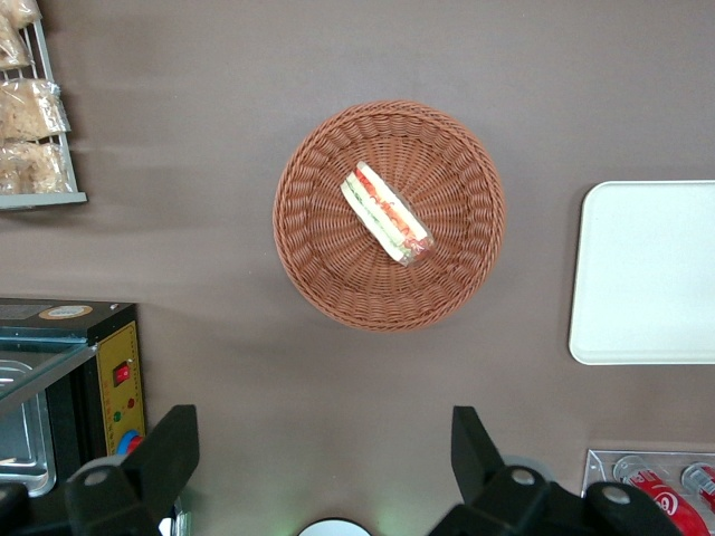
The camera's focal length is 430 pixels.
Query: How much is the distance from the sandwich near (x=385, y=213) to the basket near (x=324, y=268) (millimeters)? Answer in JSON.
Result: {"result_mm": 146}
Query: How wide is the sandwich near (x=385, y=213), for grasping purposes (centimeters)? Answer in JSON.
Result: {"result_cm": 5.2}
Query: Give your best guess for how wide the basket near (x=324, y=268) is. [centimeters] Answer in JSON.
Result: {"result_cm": 29.4}
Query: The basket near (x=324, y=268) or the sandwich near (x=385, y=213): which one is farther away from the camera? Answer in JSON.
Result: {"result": "basket"}
